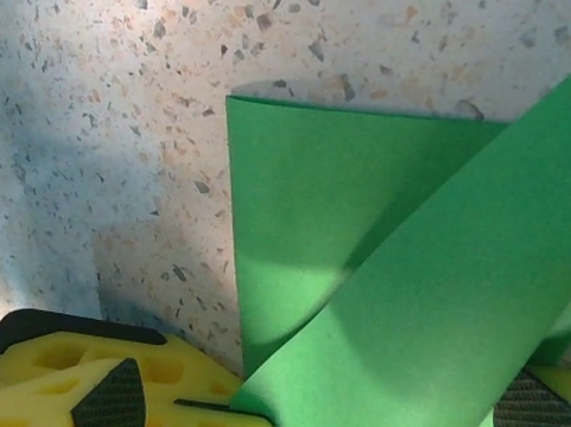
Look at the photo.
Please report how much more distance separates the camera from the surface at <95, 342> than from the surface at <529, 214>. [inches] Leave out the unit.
2.3
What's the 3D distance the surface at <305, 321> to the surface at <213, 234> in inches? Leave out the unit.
1.2
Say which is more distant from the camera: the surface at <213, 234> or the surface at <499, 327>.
surface at <213, 234>
